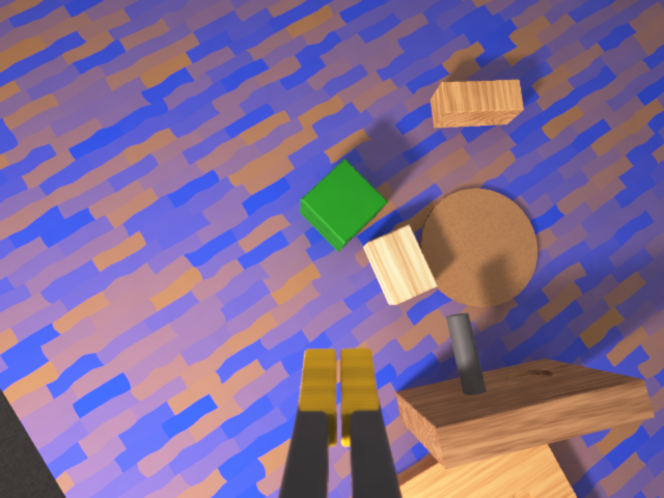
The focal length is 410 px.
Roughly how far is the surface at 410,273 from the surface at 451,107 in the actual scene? 126 mm
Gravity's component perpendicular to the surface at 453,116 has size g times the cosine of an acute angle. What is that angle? 88°
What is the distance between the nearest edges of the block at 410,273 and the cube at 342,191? 10 mm
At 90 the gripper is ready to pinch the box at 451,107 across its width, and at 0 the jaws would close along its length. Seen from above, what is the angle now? 4°
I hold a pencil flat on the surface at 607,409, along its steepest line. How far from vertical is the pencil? 90°
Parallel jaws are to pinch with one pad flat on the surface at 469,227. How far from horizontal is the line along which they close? 90°
